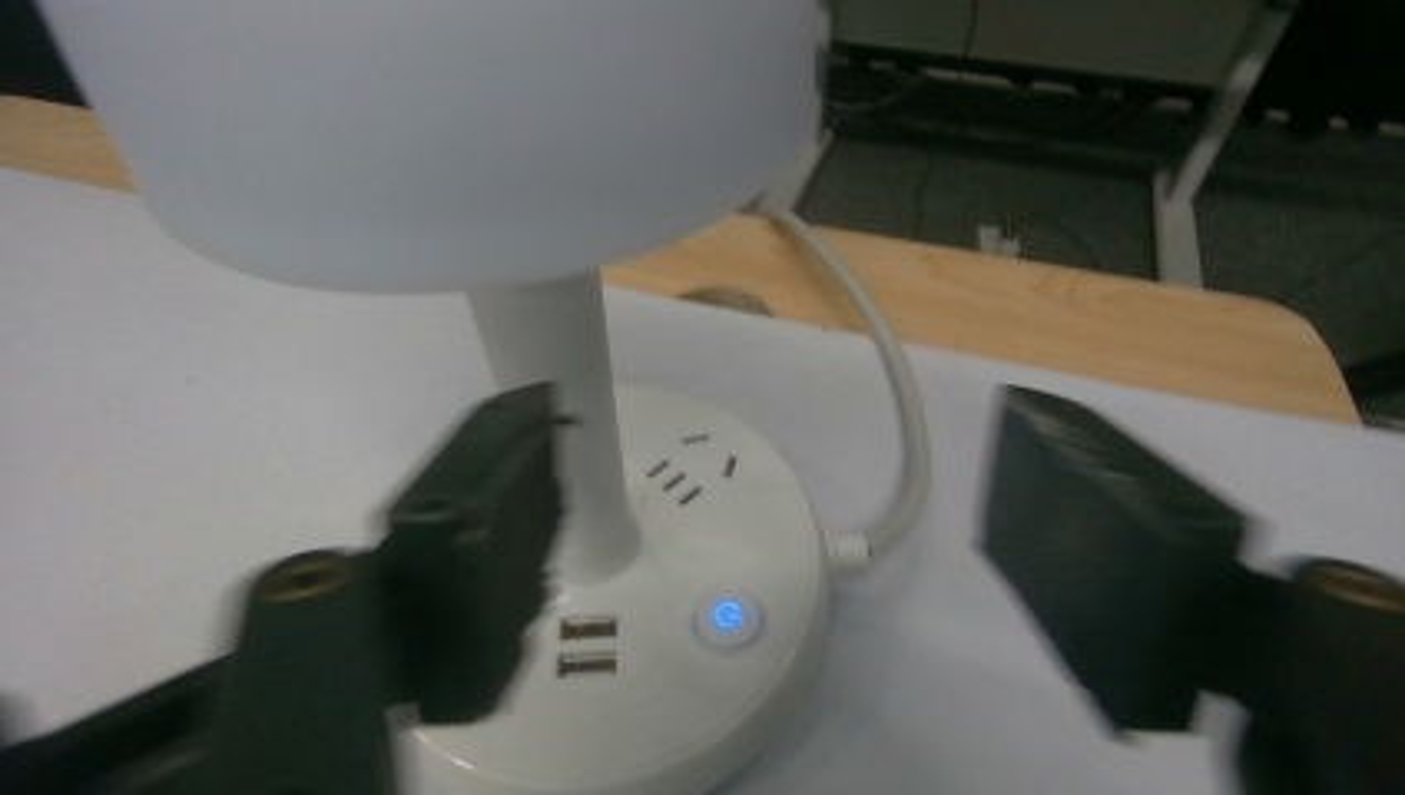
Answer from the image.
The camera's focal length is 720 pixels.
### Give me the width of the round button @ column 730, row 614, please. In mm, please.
About 15 mm.

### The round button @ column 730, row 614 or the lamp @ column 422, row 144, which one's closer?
It's the lamp.

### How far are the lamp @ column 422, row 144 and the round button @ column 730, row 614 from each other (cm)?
~13.0 cm

